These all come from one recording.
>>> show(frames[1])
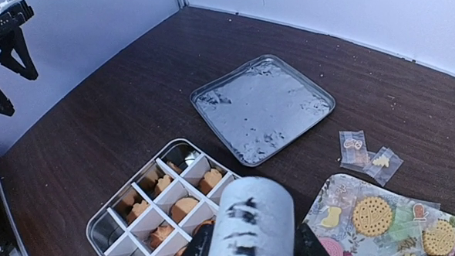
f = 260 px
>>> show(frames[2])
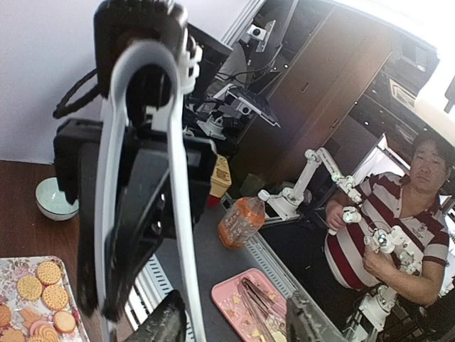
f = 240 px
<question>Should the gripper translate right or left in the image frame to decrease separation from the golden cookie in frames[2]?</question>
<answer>Left</answer>
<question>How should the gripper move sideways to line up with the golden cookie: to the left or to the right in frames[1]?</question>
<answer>Right</answer>
